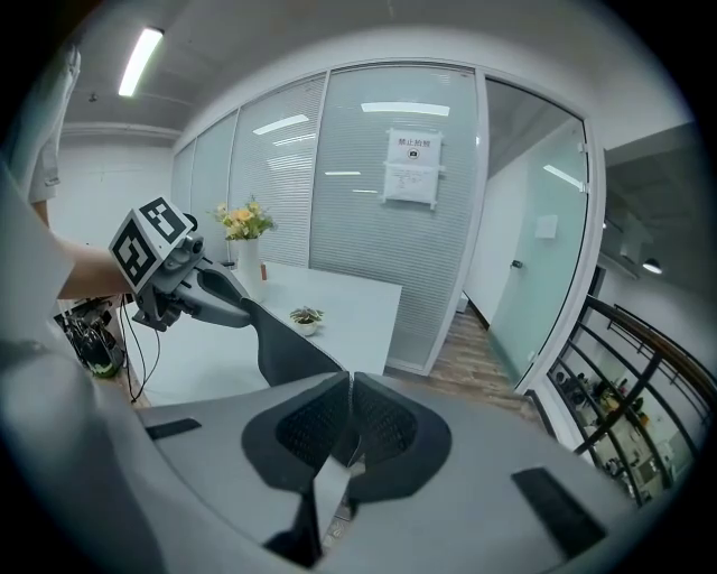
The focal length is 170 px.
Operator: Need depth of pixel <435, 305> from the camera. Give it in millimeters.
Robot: 1092 millimeters
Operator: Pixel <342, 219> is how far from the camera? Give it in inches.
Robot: 43.9 inches
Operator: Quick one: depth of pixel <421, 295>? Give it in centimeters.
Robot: 110.3 centimeters
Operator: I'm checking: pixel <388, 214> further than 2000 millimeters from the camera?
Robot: no
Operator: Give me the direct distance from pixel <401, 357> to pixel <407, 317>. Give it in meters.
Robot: 0.364 meters
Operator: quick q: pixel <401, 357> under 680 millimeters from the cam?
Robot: no
